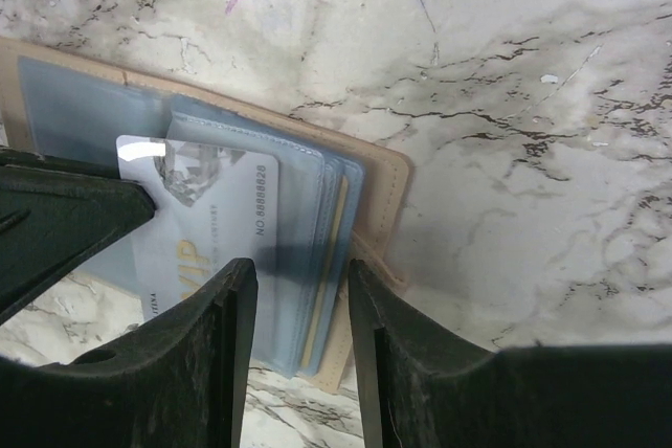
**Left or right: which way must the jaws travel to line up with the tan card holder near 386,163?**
Right.

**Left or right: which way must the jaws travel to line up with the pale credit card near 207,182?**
Left.

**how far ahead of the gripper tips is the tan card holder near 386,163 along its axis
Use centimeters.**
I'd say 1.8 centimeters.

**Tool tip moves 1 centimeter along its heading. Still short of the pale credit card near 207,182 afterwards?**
Yes

